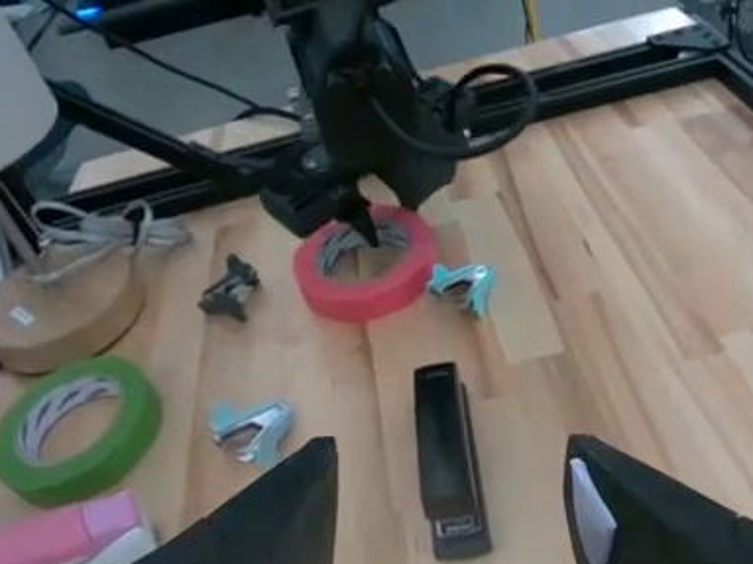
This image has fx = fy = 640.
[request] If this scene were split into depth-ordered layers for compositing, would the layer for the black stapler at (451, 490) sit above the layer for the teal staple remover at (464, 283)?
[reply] yes
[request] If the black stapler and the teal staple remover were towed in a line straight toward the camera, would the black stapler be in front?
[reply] yes
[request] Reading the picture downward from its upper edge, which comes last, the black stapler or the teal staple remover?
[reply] the black stapler
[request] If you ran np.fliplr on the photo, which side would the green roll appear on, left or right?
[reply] right
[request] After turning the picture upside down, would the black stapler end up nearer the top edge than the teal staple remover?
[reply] yes
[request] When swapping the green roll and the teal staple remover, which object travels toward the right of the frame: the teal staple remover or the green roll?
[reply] the green roll
